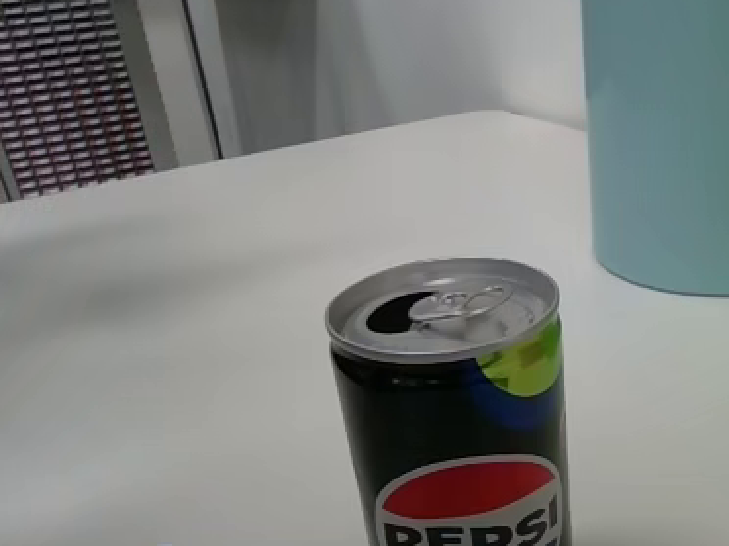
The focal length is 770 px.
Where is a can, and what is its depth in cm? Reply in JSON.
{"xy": [451, 406], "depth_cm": 15.3}
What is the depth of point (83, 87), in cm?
305.0
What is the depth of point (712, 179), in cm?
37.0
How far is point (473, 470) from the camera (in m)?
0.16
